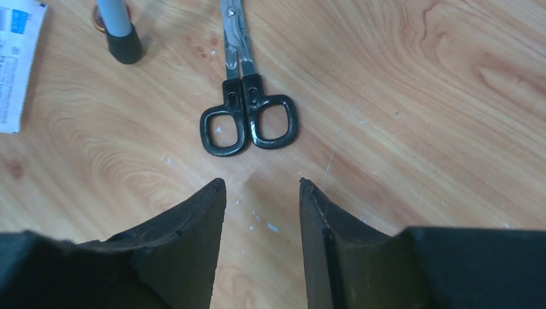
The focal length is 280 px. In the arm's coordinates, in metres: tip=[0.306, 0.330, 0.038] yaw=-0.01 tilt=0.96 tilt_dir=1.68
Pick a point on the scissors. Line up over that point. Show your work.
Scissors: pixel (247, 101)
Spot straight below the gripper: (267, 184)
Gap right in the picture ≈ -0.011 m
Gap up in the picture ≈ 0.052 m
Picture right, in the arm's axes = (cos(yaw), sin(yaw)) = (cos(-0.01), sin(-0.01)) = (1.000, -0.010)
Picture up, in the arm's axes = (-sin(yaw), cos(yaw)) = (0.010, 1.000)
Move = gap right × picture right + gap up × picture up = -0.011 × (1.000, -0.010) + 0.052 × (0.010, 1.000) = (-0.010, 0.052) m
New position = tip + move = (0.306, 0.330) + (-0.010, 0.052) = (0.296, 0.382) m
Distance to move = √((-0.010)² + 0.052²) = 0.053 m
Lined up to begin with (within 0.02 m)? 0.053 ≥ 0.02, so no
